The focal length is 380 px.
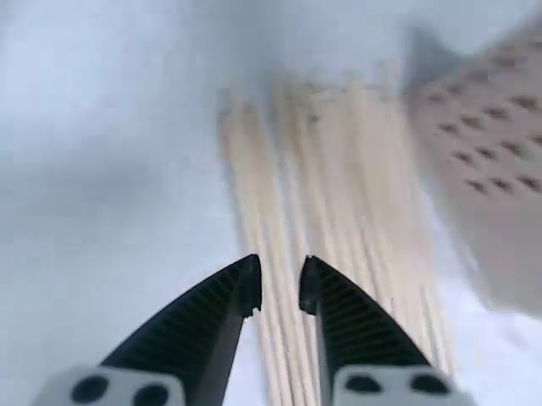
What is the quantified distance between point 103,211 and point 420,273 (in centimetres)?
17.9

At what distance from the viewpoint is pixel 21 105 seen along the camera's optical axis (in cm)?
18.6

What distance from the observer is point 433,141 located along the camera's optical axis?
218mm

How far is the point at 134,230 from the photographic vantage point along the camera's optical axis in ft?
0.64

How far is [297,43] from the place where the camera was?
0.736 ft

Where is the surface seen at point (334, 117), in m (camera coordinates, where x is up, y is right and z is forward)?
(0.050, 0.032, 0.222)

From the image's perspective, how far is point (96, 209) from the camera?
7.56 inches

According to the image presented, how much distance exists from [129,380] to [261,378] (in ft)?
0.48

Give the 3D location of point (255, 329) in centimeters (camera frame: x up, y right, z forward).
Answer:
(-6.8, -1.3, 20.7)

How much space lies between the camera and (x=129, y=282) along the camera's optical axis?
19.4 centimetres

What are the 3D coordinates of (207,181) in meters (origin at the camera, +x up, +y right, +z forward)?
(0.012, -0.039, 0.205)

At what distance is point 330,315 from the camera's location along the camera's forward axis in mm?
100

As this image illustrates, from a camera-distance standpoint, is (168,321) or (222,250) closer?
(168,321)

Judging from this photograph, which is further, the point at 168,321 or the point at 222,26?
the point at 222,26

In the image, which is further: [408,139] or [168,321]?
[408,139]

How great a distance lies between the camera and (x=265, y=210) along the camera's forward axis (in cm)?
21.1

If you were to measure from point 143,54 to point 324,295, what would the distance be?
166 millimetres

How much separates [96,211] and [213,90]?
0.09 m

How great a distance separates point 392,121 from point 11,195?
207 mm

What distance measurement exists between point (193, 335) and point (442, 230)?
18.4 centimetres

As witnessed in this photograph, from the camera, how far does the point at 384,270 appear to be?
0.22 metres
